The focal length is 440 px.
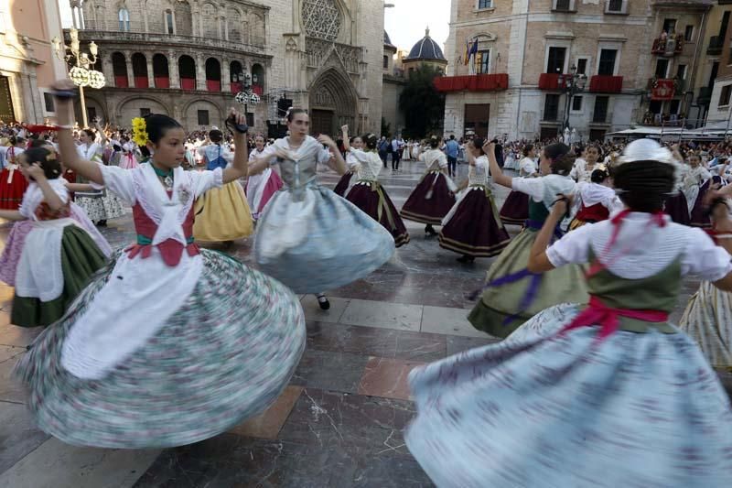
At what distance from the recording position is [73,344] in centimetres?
218

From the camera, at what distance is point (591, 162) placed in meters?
7.10

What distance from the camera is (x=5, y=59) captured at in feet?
64.3

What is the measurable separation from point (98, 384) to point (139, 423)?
274mm

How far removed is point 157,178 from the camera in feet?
8.19

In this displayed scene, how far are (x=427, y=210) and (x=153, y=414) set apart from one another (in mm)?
6489

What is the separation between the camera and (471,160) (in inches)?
251

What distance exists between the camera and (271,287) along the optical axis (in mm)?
2717

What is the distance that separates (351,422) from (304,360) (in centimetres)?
90

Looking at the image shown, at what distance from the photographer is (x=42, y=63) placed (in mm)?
22000

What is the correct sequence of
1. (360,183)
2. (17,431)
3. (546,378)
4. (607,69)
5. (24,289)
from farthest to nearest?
(607,69) > (360,183) > (24,289) > (17,431) > (546,378)

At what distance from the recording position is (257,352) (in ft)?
7.50

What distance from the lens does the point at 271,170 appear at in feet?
26.6

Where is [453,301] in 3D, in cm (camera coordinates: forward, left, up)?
(507, -100, -66)

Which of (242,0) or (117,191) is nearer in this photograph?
(117,191)

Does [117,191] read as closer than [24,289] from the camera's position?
Yes

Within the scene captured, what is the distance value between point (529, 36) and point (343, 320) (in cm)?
3151

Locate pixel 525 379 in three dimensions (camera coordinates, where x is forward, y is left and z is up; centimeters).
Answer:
(177, -64, -54)

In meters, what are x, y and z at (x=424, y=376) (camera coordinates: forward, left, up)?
(2.08, -0.27, -0.63)

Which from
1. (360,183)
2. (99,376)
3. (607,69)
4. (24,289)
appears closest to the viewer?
(99,376)

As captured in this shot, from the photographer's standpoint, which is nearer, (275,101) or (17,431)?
(17,431)

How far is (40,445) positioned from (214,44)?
3557cm

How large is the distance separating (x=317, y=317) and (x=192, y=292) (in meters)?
2.33
